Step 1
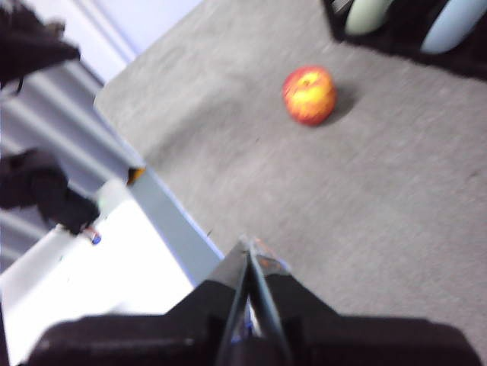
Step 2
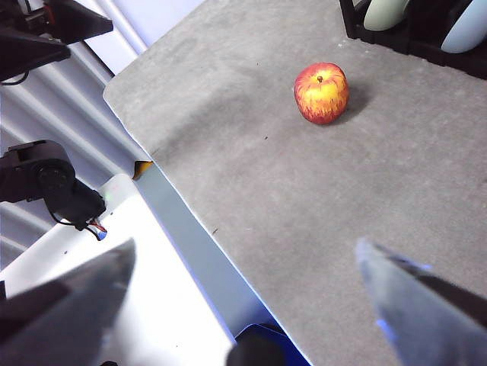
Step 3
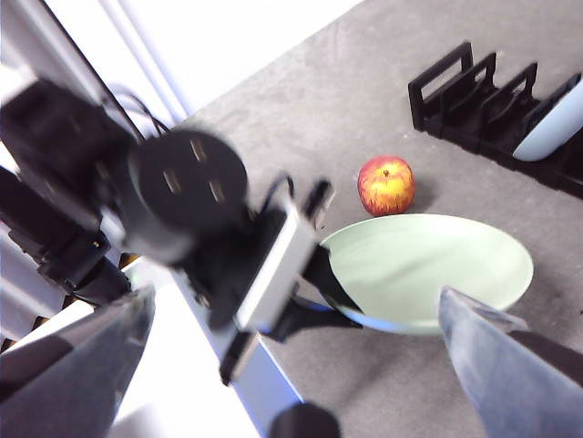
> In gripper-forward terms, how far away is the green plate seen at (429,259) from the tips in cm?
22 cm
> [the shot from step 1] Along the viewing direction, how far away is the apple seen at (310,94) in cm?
44 cm
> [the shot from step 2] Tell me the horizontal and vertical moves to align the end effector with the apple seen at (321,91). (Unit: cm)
Right: 9 cm and up: 2 cm
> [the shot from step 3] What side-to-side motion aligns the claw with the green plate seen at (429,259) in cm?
Right: 12 cm
